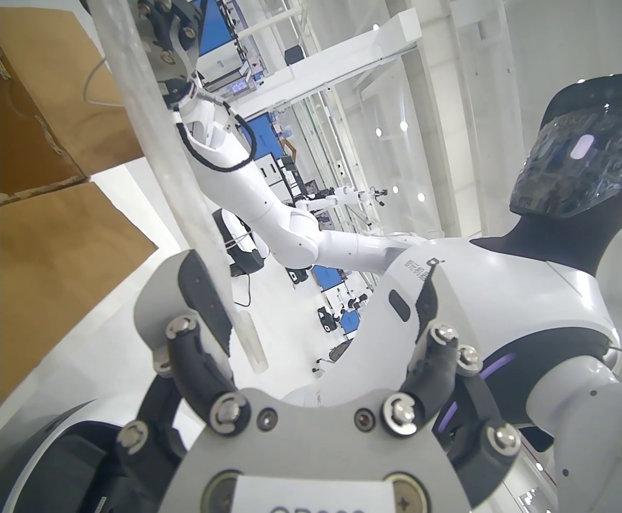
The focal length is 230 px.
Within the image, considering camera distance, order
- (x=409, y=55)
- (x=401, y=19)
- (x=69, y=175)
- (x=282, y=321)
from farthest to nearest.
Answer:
1. (x=409, y=55)
2. (x=401, y=19)
3. (x=282, y=321)
4. (x=69, y=175)

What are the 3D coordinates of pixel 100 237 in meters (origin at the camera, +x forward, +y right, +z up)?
(0.262, -0.257, 0.023)

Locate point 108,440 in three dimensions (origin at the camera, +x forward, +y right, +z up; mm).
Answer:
(556, -548, -482)

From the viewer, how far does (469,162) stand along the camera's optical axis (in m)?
6.863

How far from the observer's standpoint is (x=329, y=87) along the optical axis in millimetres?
6498

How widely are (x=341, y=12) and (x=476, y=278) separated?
8.567 metres

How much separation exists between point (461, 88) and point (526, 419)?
8.447 m

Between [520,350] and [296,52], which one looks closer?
[520,350]

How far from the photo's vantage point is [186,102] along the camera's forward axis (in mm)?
240

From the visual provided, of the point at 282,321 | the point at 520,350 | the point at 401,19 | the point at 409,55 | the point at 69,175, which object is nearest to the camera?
the point at 520,350

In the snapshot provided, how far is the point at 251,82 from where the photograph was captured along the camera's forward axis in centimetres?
567.6

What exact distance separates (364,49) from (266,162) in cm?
555.8

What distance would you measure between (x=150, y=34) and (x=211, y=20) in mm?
4783

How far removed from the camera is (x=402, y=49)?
578.6 cm

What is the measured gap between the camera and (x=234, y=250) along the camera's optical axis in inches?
88.63

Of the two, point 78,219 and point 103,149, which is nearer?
point 78,219

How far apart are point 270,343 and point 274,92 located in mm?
6494

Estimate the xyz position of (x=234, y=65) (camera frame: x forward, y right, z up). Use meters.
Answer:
(4.733, -1.769, 4.063)

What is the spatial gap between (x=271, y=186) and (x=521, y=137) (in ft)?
22.363

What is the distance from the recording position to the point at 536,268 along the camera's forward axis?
27.8cm

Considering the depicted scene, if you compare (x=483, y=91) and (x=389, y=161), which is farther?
(x=389, y=161)

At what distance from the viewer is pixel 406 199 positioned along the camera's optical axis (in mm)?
8058

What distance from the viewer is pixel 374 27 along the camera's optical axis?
19.593 feet
